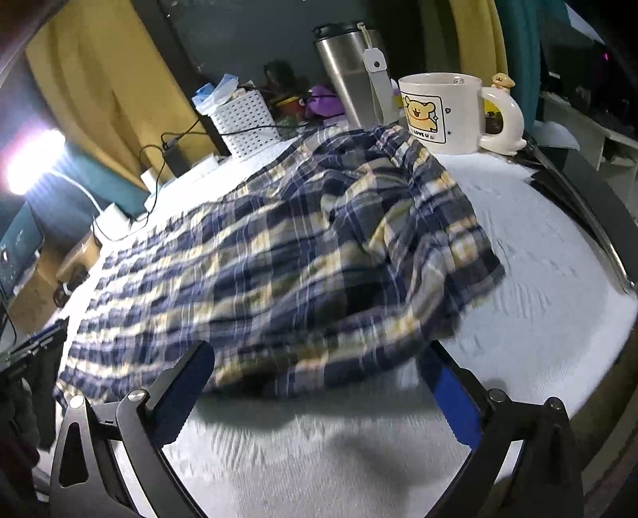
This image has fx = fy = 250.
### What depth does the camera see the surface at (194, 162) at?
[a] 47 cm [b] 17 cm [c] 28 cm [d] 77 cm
[a] 47 cm

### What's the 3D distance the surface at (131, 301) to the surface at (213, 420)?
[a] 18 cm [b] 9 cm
[a] 18 cm

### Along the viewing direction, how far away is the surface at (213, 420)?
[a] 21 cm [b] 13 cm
[b] 13 cm

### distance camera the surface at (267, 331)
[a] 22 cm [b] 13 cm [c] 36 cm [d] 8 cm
[b] 13 cm

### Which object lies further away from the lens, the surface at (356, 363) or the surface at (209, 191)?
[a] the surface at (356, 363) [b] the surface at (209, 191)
[b] the surface at (209, 191)

